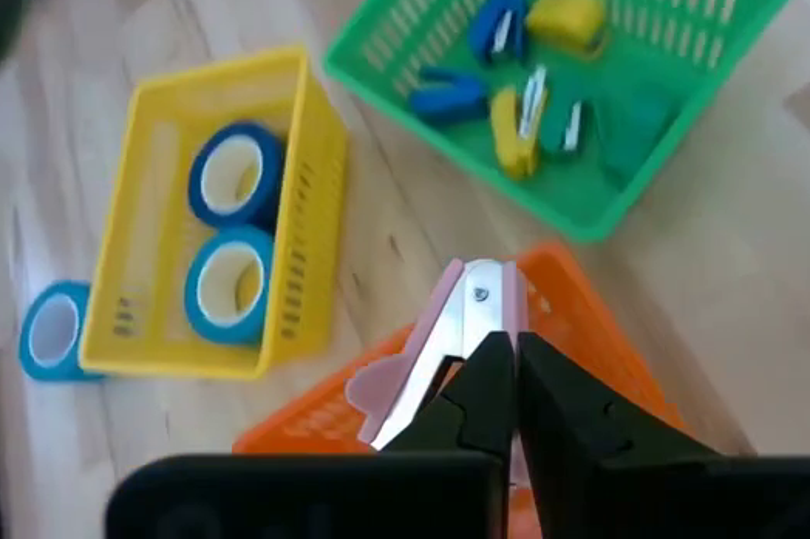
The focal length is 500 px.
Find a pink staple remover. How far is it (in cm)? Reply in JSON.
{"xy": [475, 308], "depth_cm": 12.5}
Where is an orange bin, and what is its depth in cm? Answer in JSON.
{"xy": [314, 425], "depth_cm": 19.9}
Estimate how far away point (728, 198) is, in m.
0.207
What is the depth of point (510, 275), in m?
0.127
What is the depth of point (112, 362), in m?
0.228
